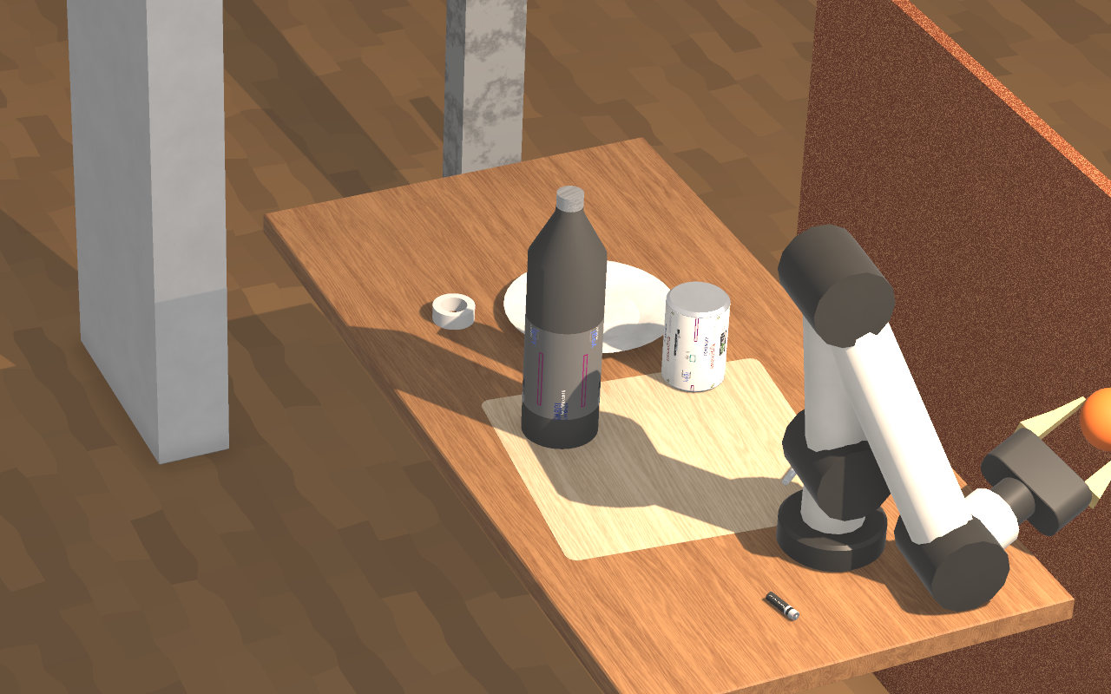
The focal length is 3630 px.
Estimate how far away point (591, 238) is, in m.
3.975
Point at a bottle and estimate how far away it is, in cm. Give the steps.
Pixel: (564, 328)
Opposite edges: (525, 315), (603, 319)
Apparent size = √((603 - 525)² + (319 - 315)²) = 78 px
Actual size ≈ 8.6 cm
Depth = focal length · actual size / apparent size = 3630 · 8.6 / 78 = 400.2 cm
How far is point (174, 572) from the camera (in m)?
5.100
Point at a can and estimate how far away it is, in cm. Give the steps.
Pixel: (695, 337)
Opposite edges: (692, 392), (699, 282)
Apparent size = √((699 - 692)² + (392 - 282)²) = 110 px
Actual size ≈ 12.7 cm
Depth = focal length · actual size / apparent size = 3630 · 12.7 / 110 = 419.1 cm
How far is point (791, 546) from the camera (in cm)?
392.4
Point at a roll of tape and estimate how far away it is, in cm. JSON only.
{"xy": [454, 304], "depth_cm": 432.0}
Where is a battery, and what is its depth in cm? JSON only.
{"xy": [782, 605], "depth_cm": 385.2}
